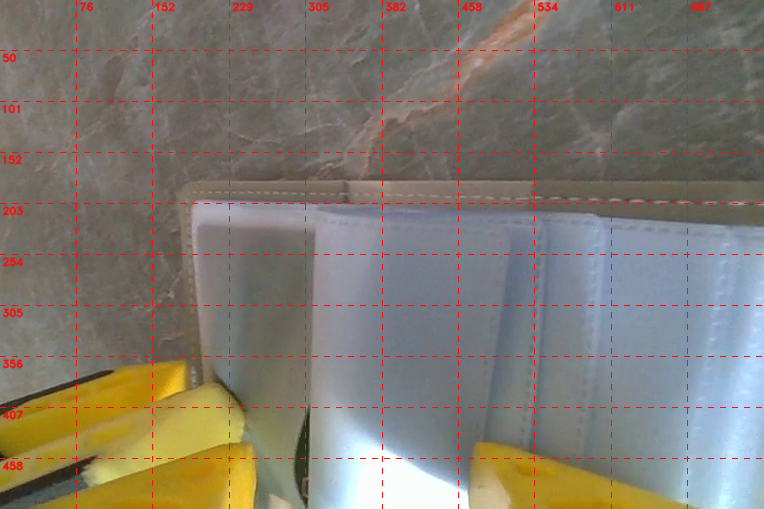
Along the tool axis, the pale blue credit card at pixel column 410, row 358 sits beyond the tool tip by 0.9 cm.
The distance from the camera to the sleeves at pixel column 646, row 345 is 7.3 cm.
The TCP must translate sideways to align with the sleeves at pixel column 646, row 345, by 4.0 cm to the right.
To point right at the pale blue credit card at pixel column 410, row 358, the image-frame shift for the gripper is up.
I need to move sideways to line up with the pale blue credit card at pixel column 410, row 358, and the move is 0.8 cm to the right.
